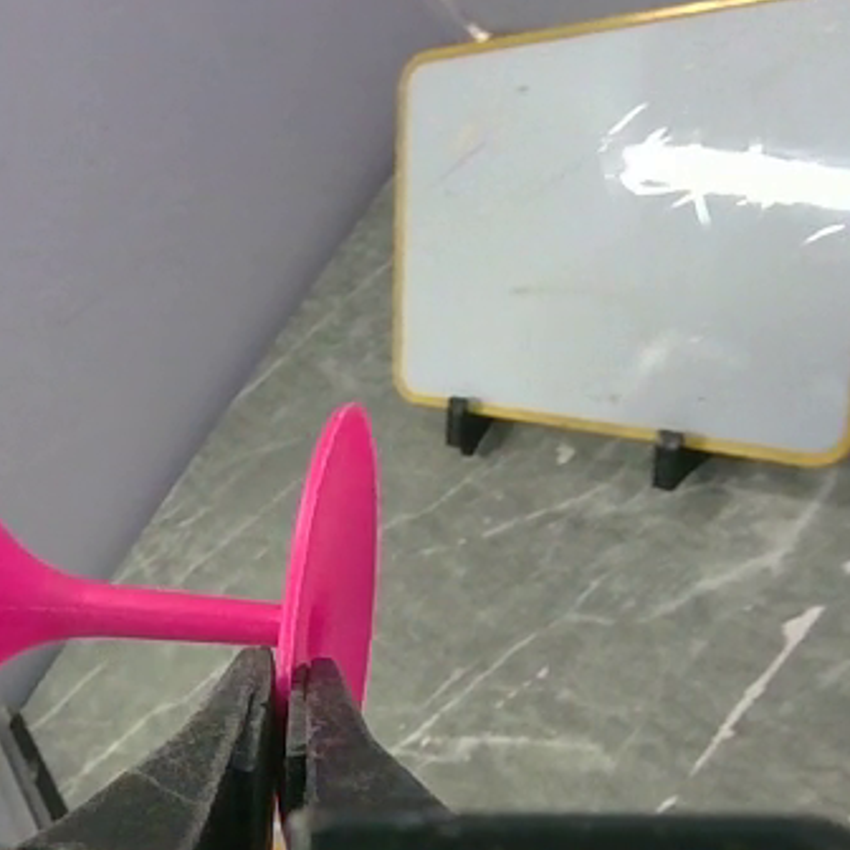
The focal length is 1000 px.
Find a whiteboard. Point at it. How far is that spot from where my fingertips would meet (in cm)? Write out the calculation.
Where the fingertips would meet: at (309, 664), depth ≈ 14.9 cm
Whiteboard: at (646, 203), depth ≈ 50.6 cm
Forward = object depth − fingertip depth = 50.6 − 14.9 = 35.7 cm
Right of the fingertips ≈ 16.5 cm
Down from the fingertips ≈ -19.5 cm
Total distance = √(forward² + right² + down²) = √(35.7² + 16.5² + (-19.5)²) = 43.9 cm
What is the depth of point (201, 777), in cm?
9.3
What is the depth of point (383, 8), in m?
0.789
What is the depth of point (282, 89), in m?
0.776
